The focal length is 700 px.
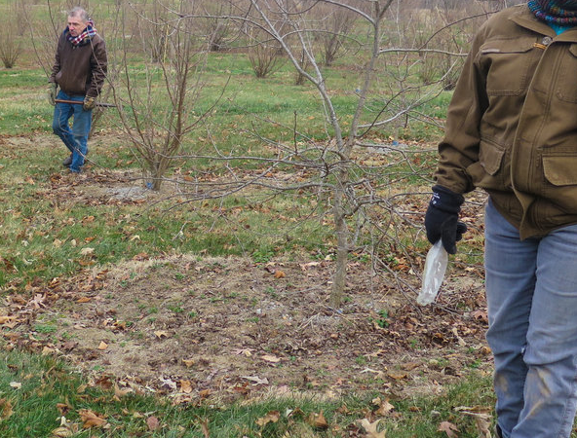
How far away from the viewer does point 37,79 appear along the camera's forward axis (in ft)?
62.4

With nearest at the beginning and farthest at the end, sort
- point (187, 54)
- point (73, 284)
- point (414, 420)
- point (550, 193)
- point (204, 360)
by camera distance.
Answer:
point (550, 193) < point (414, 420) < point (204, 360) < point (73, 284) < point (187, 54)

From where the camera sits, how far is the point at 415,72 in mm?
13822

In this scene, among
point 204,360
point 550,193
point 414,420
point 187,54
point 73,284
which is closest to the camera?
point 550,193

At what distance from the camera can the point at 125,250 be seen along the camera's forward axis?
239 inches

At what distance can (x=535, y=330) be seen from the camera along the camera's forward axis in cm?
249

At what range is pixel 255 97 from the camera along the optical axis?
1531 cm

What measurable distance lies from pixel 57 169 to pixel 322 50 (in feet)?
26.6

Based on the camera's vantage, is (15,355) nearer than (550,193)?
No

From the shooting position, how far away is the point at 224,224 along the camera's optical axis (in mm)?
6634

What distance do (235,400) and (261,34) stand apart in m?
9.23

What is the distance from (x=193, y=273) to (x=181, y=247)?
71cm

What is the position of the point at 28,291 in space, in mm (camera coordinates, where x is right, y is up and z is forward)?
(-1982, -553, 5268)

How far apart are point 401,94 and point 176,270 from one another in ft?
7.66

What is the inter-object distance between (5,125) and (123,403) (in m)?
9.75

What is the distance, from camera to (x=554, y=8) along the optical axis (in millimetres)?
2319

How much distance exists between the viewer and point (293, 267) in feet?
18.2

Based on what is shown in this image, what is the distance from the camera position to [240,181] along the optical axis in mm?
4192

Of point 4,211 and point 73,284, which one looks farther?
point 4,211

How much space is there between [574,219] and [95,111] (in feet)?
29.4

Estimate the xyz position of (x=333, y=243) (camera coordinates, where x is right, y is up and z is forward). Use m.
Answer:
(0.39, -0.21, 6.16)

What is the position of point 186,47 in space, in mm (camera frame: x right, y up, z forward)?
(-1024, 1729, 6873)

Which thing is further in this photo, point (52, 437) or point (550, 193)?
point (52, 437)
